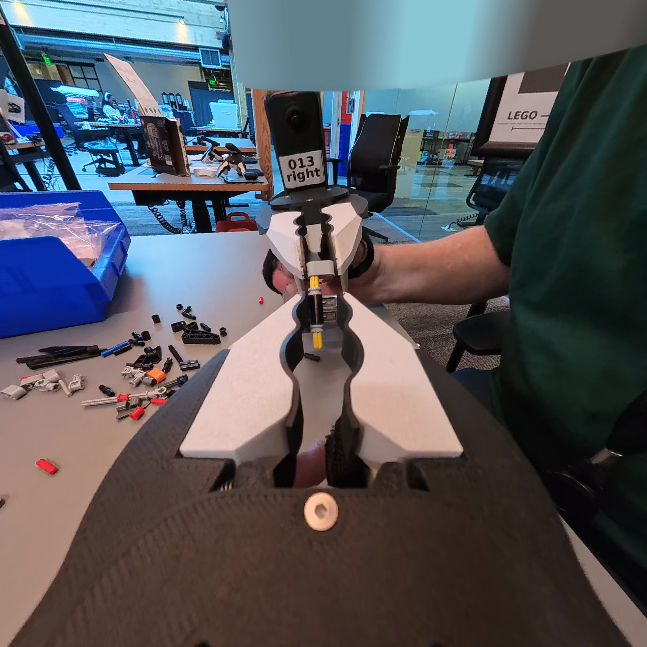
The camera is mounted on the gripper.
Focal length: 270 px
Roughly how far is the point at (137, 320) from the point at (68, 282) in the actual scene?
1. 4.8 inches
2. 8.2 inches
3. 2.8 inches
3

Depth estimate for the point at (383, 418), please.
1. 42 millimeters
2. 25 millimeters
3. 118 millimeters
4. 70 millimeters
4

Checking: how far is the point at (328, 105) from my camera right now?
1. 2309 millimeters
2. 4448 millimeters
2

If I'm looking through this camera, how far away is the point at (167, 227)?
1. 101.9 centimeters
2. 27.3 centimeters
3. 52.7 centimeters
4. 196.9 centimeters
4

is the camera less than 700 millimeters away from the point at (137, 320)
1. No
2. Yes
2

